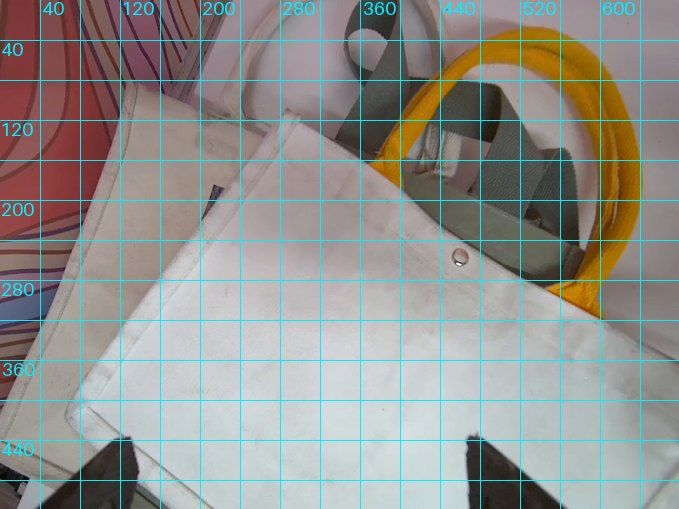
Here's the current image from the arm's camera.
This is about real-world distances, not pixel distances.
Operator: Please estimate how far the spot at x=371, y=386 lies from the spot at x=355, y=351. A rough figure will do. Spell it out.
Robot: Two centimetres
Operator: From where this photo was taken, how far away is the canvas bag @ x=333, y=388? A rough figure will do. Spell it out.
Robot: Twenty-two centimetres
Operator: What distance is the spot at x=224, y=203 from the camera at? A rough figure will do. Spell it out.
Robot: Twenty-two centimetres
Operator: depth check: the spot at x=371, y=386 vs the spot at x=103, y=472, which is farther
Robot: The spot at x=371, y=386
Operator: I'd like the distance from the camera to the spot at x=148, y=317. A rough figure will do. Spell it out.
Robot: Twenty-one centimetres
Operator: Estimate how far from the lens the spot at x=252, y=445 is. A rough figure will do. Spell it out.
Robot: Twenty-one centimetres
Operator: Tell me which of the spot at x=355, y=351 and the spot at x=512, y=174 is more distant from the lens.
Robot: The spot at x=512, y=174
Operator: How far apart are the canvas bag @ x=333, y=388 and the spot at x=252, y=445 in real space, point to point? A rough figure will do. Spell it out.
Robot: Six centimetres
